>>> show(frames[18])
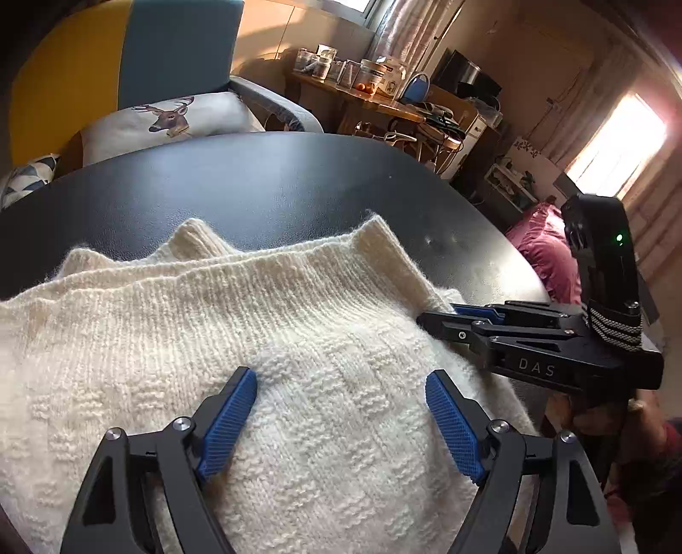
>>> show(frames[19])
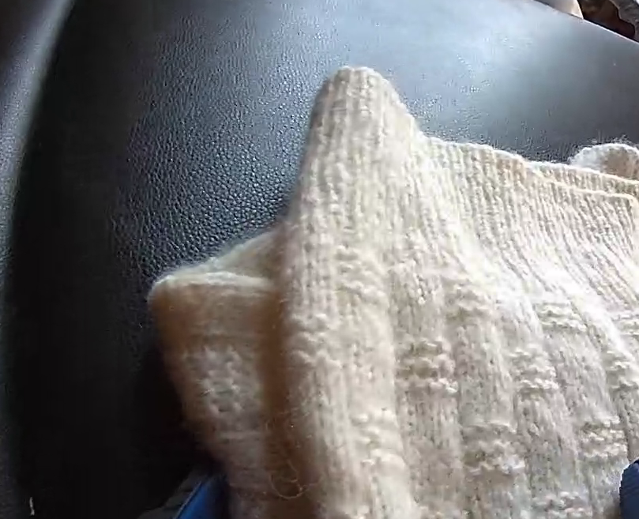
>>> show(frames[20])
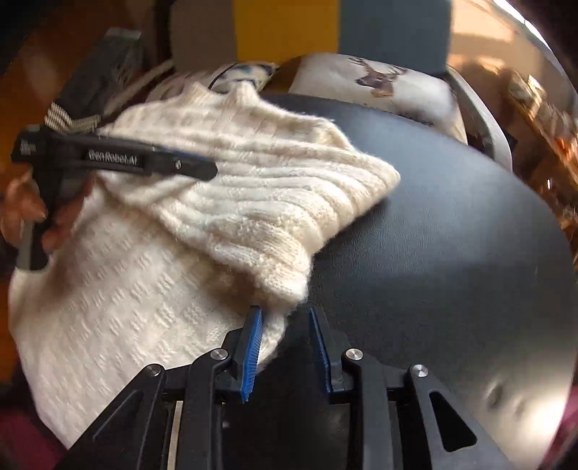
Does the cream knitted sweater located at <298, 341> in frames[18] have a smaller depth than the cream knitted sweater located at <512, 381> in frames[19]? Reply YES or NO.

NO

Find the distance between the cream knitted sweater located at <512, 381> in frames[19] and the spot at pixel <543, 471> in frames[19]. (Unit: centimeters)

2.6 centimetres

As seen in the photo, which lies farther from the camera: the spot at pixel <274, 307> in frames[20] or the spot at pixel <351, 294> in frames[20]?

the spot at pixel <351, 294> in frames[20]

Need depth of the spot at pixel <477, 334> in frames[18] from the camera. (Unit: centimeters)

14.7 centimetres

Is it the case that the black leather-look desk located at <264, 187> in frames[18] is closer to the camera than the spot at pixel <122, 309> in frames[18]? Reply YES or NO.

NO

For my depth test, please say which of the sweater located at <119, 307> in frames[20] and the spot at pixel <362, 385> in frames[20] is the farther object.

the sweater located at <119, 307> in frames[20]

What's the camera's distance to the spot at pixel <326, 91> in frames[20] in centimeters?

44.7 centimetres

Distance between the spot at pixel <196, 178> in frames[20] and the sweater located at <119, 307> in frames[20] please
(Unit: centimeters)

12.7 centimetres

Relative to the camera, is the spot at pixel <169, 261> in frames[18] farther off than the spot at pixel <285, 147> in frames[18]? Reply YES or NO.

NO

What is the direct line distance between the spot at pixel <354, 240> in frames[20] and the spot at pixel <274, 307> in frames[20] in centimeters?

8.6 centimetres

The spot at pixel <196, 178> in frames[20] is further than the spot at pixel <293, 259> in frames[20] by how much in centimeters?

4.3 centimetres

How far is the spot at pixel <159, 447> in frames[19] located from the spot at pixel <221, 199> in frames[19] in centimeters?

8.8 centimetres

